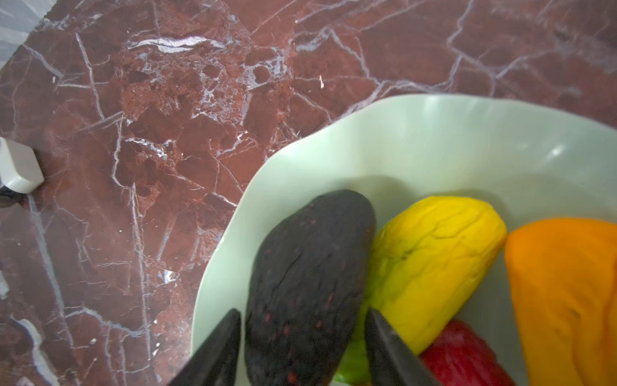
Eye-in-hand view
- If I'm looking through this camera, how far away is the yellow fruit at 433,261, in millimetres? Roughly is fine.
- Approximately 104 millimetres
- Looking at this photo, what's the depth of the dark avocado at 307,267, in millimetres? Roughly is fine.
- Approximately 83 millimetres
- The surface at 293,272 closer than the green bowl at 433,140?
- Yep
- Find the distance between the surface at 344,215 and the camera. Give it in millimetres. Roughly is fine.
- Approximately 101 millimetres
